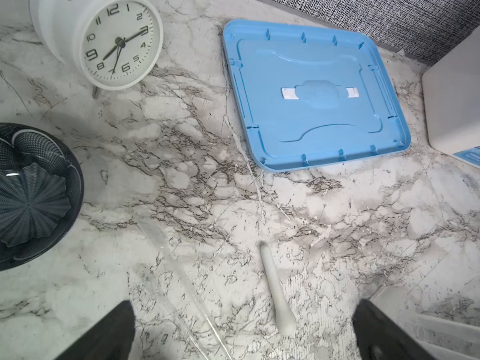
Would the lens need a longer focus distance for the white pestle than for the blue plastic lid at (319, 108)?
no
If this photo were flipped left-to-right, would the white pestle be to the left or right of the white clock?
left
Suppose someone at the camera is told the blue plastic lid is leftward of the white clock. Were they told the truth?
no
Moving at the same steady speed straight from the camera, which could the gripper reach last, the blue plastic lid or the white pestle?
the blue plastic lid
If the image is revealed gradually from the bottom up, which of the white pestle or the blue plastic lid appears last?
the blue plastic lid
Suppose you tipped the photo onto its side so its top edge faced right. Which of the white clock or the white pestle would sit nearer the left edge?
the white pestle
